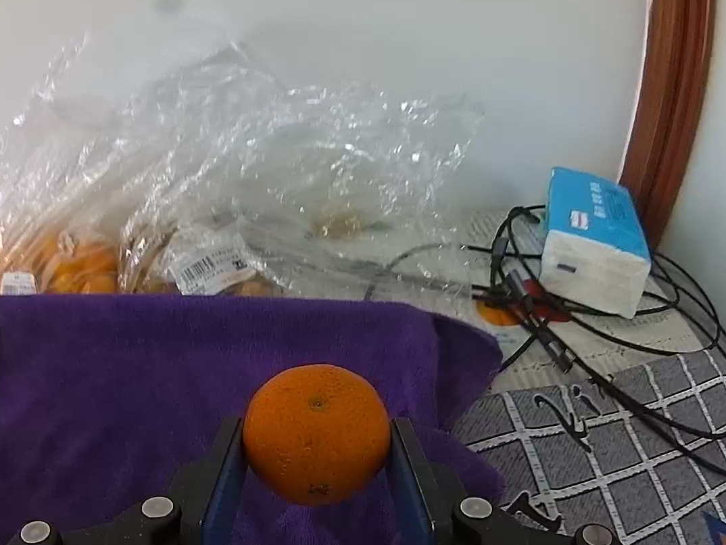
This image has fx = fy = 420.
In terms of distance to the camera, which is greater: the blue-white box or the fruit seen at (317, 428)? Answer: blue-white box
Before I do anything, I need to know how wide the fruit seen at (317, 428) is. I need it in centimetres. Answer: 4
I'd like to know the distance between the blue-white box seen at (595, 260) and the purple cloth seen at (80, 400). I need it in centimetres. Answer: 37
